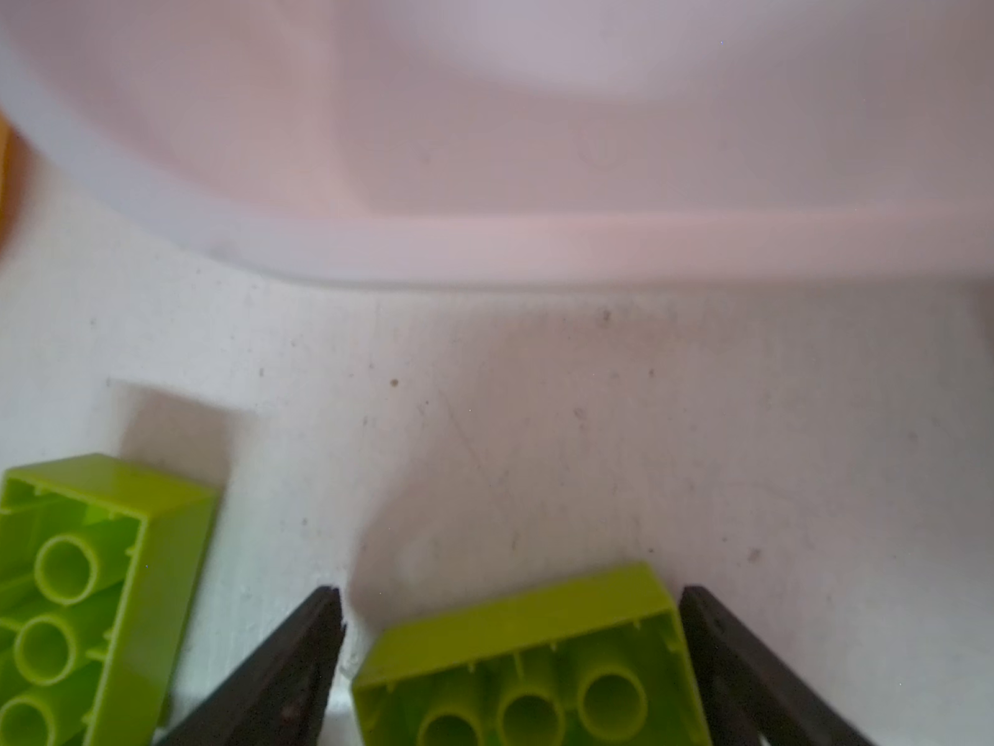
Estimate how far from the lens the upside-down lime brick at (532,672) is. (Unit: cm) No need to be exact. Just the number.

8

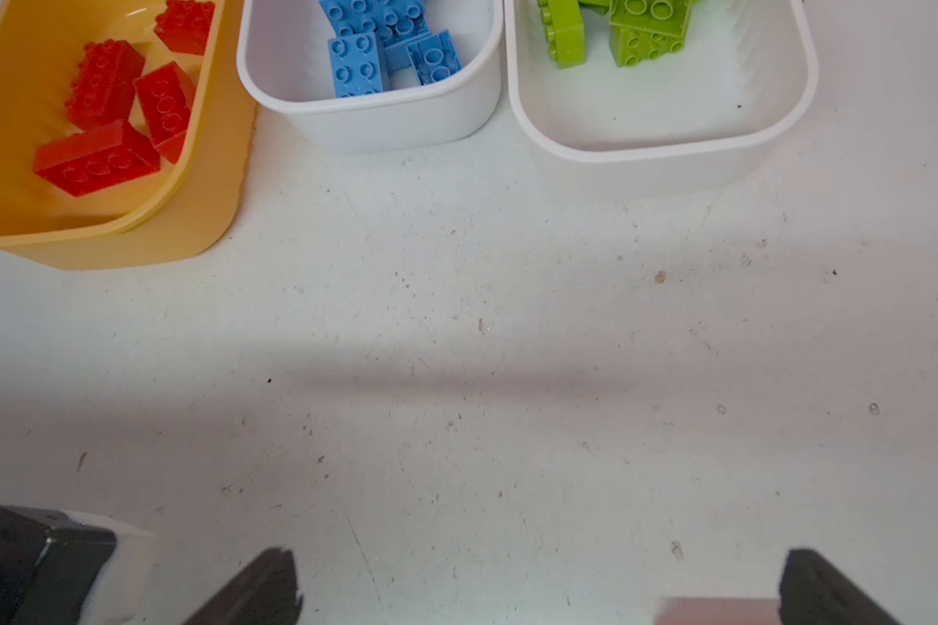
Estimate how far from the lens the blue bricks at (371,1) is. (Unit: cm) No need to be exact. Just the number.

35

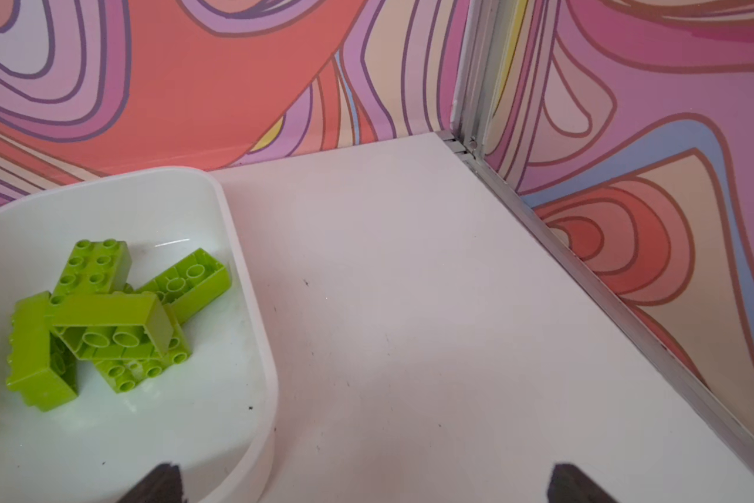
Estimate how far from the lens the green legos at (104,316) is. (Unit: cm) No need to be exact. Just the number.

20

